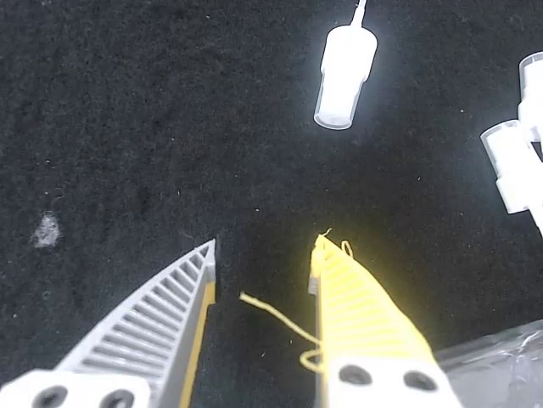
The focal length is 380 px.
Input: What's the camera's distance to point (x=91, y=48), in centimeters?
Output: 17.6 cm, roughly.
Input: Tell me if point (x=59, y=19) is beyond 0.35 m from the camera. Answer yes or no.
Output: No.
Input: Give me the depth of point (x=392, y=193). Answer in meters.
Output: I'd estimate 0.183 m.
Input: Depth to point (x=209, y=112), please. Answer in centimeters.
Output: The depth is 17.8 cm.
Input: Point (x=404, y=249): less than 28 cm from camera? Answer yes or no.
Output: Yes.
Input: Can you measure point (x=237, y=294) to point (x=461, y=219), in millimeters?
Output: Close to 112 mm.
